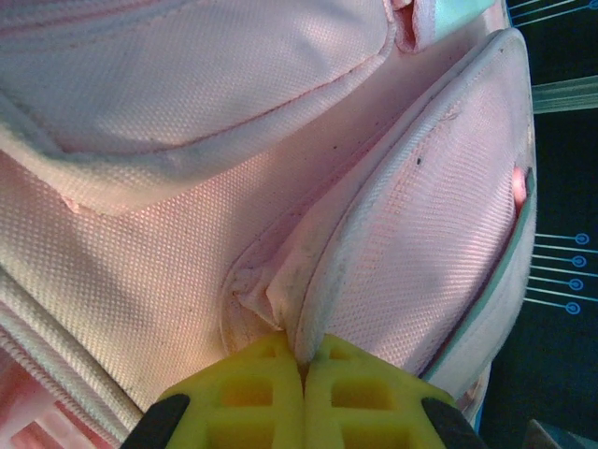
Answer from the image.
The depth of the spot at (325, 377) is 0.07m.
The spot at (516, 362) lies at roughly 0.57m from the camera.
The camera depth at the spot at (556, 345) is 0.55m.
